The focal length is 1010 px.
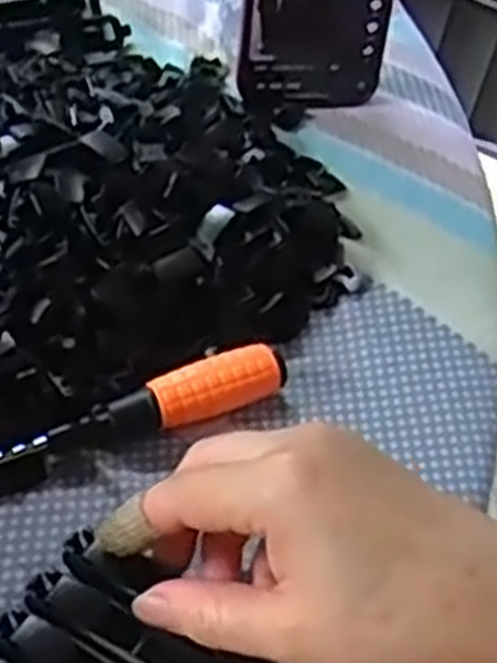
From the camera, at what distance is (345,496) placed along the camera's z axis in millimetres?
282

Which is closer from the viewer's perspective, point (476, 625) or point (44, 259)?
point (476, 625)

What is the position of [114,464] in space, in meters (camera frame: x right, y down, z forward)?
(-0.050, 0.050, 0.373)

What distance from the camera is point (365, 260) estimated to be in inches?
18.35

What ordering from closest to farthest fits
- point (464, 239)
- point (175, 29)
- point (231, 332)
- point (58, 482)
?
1. point (58, 482)
2. point (231, 332)
3. point (464, 239)
4. point (175, 29)

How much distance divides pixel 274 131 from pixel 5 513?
0.862ft

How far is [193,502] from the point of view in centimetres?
29.8

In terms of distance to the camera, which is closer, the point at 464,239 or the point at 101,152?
the point at 101,152

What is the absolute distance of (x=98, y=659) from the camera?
1.005 feet

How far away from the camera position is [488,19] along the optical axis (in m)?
1.887

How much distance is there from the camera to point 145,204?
1.376 feet

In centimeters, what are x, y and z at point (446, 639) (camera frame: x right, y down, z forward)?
(5.3, 8.2, 27.0)

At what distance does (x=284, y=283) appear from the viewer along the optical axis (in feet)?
1.426

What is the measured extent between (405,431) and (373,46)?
0.777ft

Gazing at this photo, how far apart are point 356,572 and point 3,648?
0.380 ft

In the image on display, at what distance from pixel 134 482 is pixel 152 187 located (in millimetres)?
128

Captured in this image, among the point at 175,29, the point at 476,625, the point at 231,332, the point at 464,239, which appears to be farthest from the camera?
the point at 175,29

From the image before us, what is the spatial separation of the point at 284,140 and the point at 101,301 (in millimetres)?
173

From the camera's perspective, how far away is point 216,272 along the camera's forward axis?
0.416 meters

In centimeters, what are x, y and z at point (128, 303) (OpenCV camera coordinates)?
(-4.8, -1.1, 40.2)

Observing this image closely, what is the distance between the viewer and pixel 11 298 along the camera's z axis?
38.2 centimetres

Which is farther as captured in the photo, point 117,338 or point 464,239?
point 464,239

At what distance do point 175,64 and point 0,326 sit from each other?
237 mm
